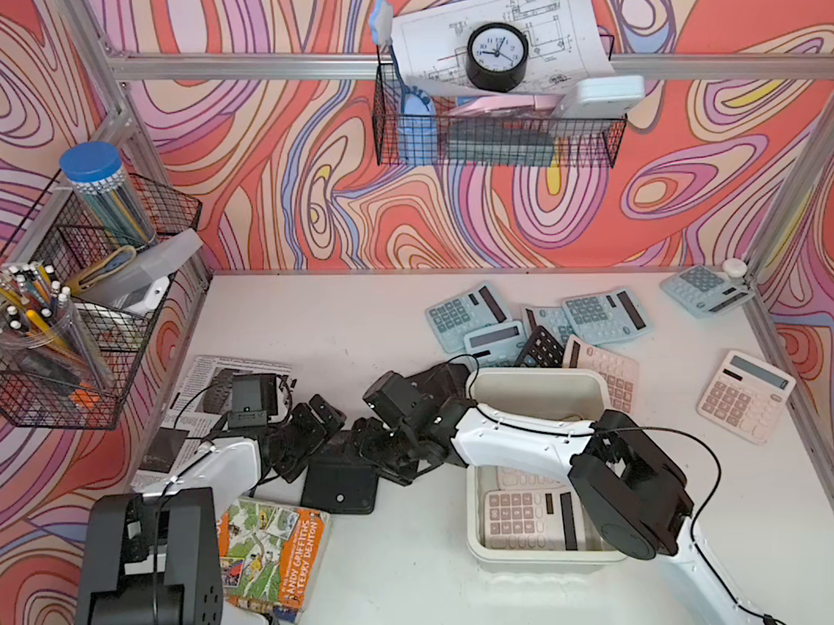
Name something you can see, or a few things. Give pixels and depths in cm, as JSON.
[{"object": "black round clock", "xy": [498, 52], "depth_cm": 79.9}, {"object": "blue calculator", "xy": [597, 317], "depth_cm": 111.4}, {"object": "blue calculator", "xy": [453, 318], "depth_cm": 113.1}, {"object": "blue lid pencil jar", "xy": [96, 167], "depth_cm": 70.1}, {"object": "blue calculator far corner", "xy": [700, 289], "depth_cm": 117.0}, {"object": "white paper drawing sheet", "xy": [558, 20], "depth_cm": 84.2}]
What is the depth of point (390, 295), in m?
1.235
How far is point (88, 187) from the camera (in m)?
0.710
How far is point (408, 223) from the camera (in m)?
1.179
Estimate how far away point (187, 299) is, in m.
1.215
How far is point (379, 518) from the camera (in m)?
0.901
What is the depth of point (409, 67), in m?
0.853
